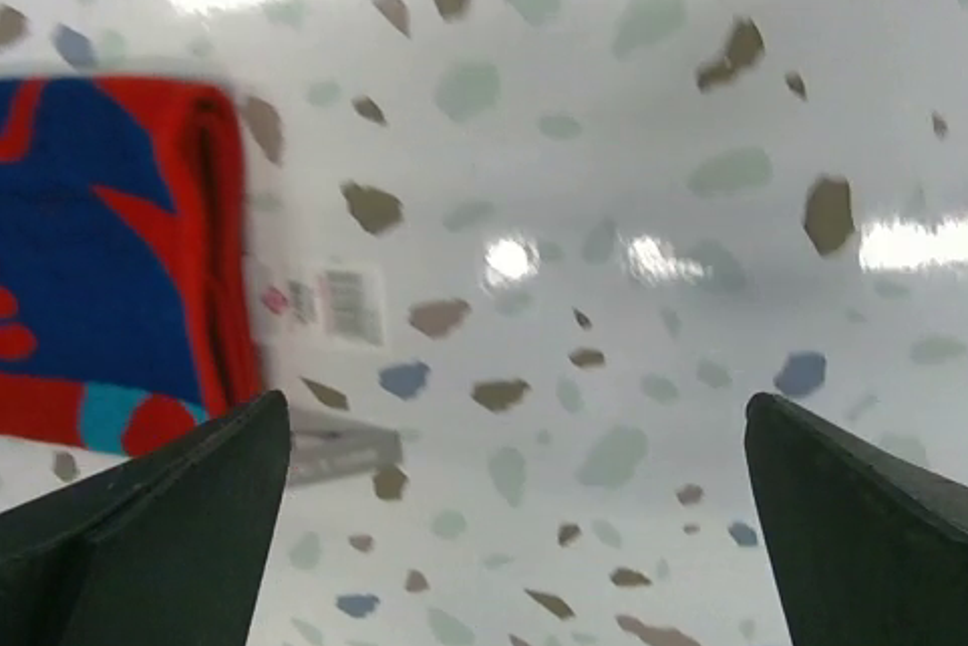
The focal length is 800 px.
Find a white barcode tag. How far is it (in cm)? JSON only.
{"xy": [335, 300], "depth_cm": 25.3}
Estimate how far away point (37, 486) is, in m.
0.328
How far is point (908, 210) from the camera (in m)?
0.197
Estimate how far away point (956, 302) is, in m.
0.202
